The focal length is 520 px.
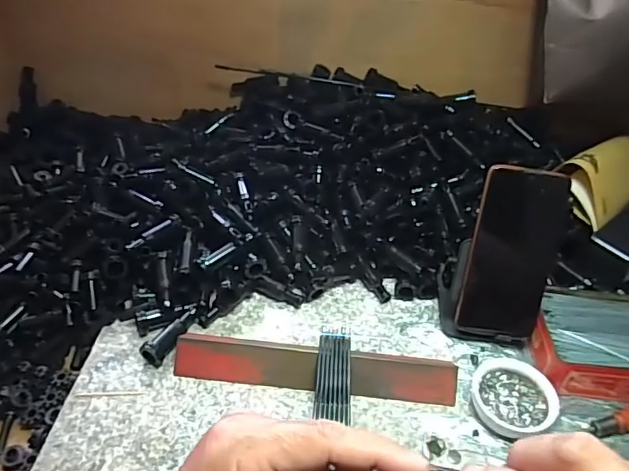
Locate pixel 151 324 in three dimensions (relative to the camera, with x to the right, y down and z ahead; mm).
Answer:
(-163, 89, 519)

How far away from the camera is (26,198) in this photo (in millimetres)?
576

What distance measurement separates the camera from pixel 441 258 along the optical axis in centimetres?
59.8

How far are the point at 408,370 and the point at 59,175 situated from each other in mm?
456

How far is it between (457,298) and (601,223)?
0.754ft

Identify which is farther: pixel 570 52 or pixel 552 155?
pixel 552 155

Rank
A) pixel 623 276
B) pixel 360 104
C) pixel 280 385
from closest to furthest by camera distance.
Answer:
pixel 280 385 → pixel 623 276 → pixel 360 104

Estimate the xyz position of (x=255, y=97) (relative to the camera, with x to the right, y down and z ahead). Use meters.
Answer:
(-0.082, -0.193, 0.723)

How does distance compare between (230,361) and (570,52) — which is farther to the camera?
(570,52)

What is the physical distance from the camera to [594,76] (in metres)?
0.608

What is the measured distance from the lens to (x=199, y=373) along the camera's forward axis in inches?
19.16

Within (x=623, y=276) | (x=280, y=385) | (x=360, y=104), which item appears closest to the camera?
(x=280, y=385)

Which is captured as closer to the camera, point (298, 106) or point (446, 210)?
point (446, 210)

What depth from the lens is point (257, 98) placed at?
720mm

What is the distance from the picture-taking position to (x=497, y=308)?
35.65 inches

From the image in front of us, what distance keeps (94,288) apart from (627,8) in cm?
65.3

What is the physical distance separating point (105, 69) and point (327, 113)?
13.75 inches

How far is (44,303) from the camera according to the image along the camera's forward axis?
0.523m

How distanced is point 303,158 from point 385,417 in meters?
0.322

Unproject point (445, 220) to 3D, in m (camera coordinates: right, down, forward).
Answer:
(0.158, -0.017, 0.620)

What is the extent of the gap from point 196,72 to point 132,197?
0.808 feet

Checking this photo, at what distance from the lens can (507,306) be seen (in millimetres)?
896

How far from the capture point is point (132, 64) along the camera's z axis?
2.493 ft
